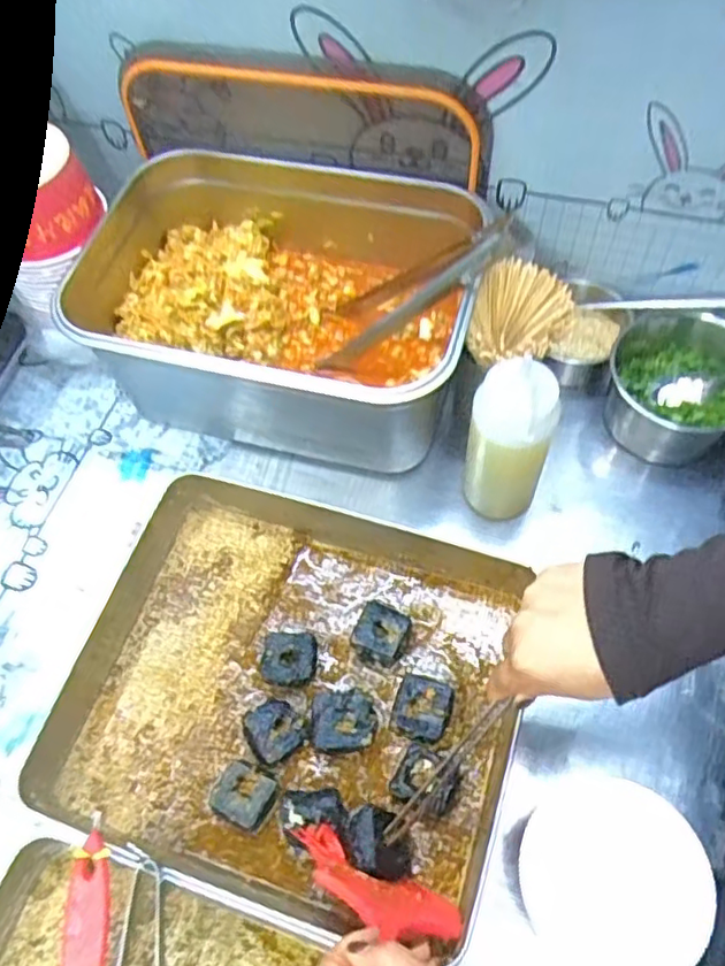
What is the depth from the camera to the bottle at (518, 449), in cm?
59.4
